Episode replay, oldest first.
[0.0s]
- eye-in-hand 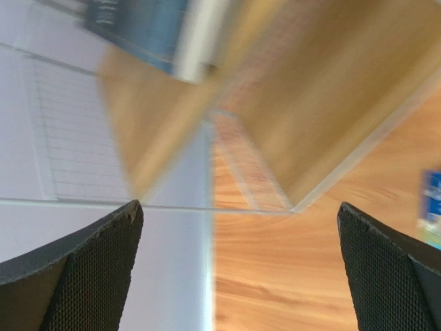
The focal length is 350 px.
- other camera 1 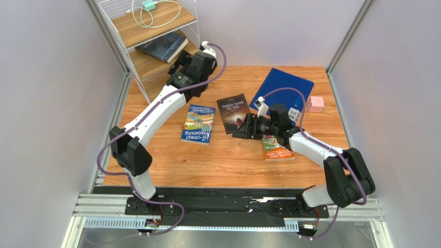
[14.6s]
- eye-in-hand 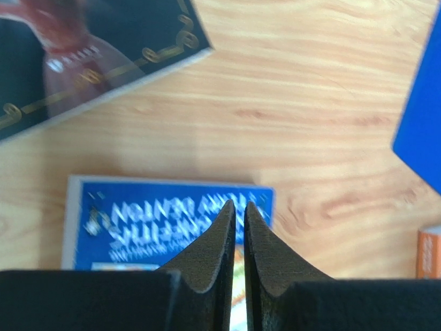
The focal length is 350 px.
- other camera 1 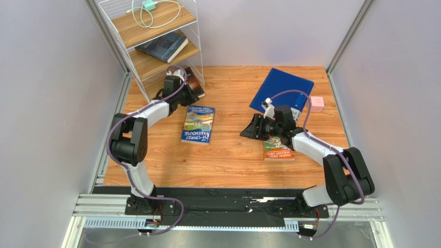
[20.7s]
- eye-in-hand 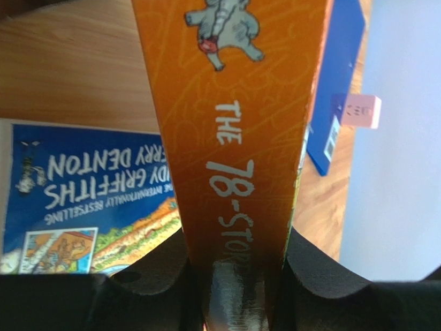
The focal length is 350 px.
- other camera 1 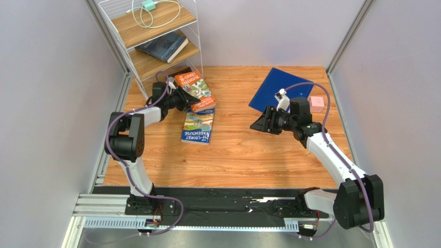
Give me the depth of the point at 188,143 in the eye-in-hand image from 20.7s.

6.4 centimeters

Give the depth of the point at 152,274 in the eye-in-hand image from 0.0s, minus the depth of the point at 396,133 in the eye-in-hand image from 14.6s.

20.9 centimeters

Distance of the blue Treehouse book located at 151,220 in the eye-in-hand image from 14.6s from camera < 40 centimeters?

yes

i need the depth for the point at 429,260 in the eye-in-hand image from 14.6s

37.0 centimeters

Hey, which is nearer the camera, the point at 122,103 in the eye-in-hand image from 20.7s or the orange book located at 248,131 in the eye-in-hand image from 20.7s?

the orange book located at 248,131 in the eye-in-hand image from 20.7s

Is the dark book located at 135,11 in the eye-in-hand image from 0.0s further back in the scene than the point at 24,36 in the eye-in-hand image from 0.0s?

no

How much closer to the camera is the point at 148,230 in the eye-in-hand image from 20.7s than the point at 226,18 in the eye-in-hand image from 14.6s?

3.3 centimeters

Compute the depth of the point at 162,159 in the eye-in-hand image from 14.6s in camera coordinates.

22.6 centimeters

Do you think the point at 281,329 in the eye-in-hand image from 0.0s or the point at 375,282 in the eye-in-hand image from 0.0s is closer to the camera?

the point at 375,282 in the eye-in-hand image from 0.0s

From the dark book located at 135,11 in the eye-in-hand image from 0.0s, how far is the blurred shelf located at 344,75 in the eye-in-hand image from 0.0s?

27.3 centimeters

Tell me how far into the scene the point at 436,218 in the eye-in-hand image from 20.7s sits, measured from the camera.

74.4 centimeters

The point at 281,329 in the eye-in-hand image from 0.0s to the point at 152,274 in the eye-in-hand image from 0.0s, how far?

21.7 centimeters

